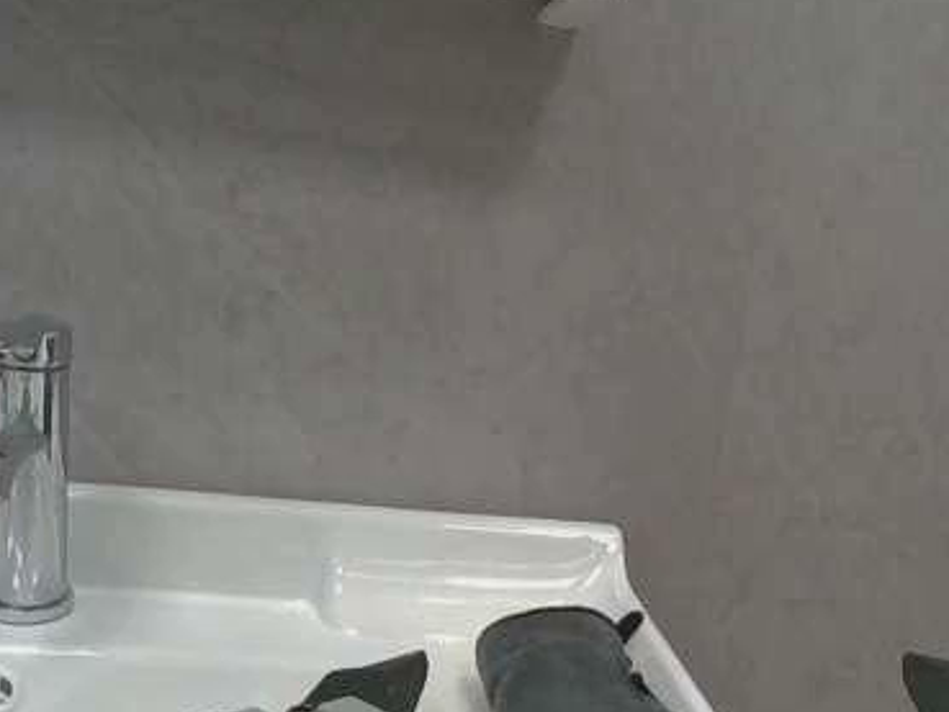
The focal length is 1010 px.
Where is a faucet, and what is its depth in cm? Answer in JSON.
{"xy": [9, 484], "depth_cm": 54.8}
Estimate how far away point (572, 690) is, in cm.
55.7
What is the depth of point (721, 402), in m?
0.82
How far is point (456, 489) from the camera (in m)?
0.78
